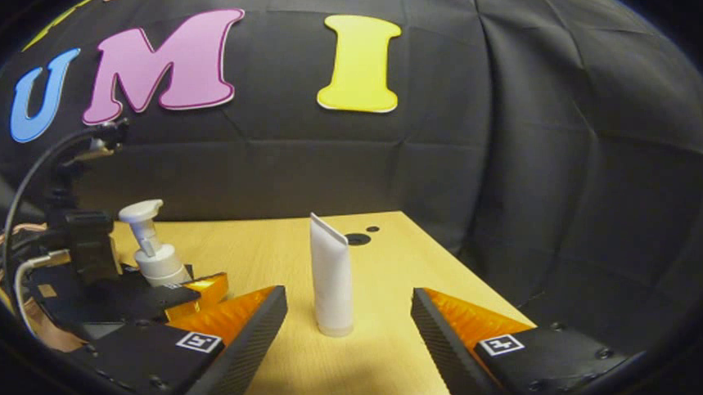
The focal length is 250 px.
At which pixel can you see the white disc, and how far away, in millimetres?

No white disc in view

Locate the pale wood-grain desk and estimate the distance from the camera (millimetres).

(394, 246), 424mm

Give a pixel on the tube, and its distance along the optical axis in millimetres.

(330, 279), 189mm

